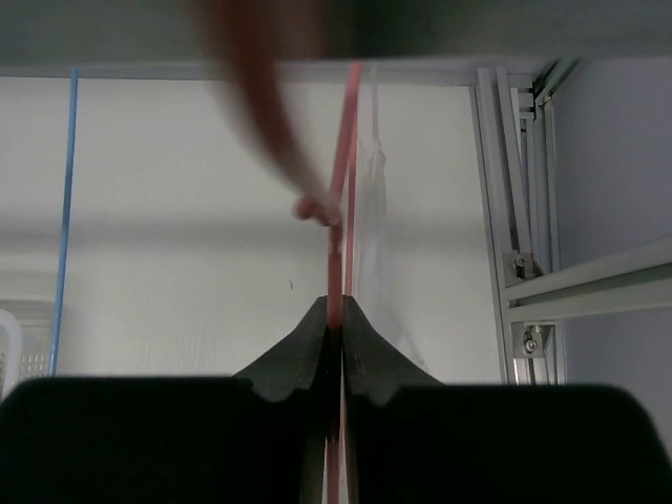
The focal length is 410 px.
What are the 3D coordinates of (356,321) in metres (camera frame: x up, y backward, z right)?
(-0.018, -0.115, 0.005)

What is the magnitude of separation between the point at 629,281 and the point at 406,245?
28.2 cm

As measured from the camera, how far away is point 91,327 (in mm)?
519

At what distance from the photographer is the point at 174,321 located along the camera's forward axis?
0.52 m

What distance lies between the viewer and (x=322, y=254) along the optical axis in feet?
1.73

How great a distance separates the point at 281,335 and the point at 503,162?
1.158ft

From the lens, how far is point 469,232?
525 millimetres

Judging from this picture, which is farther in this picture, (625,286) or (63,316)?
(63,316)

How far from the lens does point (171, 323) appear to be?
51.5 centimetres

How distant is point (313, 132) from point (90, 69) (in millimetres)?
347

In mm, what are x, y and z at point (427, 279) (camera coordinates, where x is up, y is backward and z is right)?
(-28, -514, 114)

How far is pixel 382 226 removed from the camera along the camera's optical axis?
531 millimetres

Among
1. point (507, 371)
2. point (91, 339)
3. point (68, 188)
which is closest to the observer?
point (507, 371)

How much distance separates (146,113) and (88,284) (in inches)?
9.78

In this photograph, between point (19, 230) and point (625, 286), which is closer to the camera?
point (625, 286)

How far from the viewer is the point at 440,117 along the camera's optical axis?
559mm

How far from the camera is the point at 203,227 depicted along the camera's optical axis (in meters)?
0.54

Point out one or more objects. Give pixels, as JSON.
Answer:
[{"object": "pink wire hanger", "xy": [339, 179]}]
